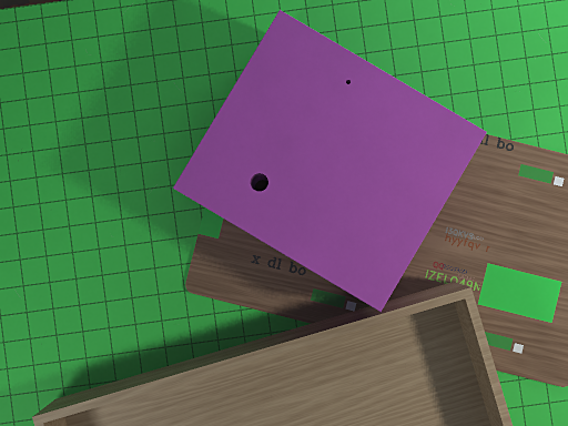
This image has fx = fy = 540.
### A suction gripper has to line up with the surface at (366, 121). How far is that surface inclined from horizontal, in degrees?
0

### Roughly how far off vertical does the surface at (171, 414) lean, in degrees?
90

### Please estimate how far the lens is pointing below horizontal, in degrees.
89

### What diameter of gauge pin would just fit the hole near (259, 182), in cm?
1.6

